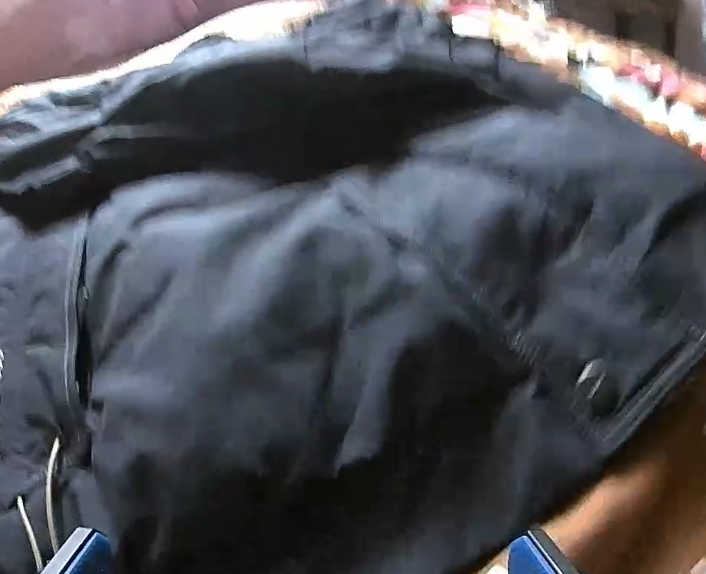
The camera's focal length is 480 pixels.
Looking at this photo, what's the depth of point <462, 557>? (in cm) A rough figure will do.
Around 12 centimetres
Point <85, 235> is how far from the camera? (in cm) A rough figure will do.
Around 21 centimetres
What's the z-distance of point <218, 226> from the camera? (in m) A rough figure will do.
Around 0.19 metres
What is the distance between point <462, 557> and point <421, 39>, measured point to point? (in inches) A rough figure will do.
Around 17 inches
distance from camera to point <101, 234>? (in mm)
Around 204 millimetres
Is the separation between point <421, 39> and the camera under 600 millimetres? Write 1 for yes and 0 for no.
1
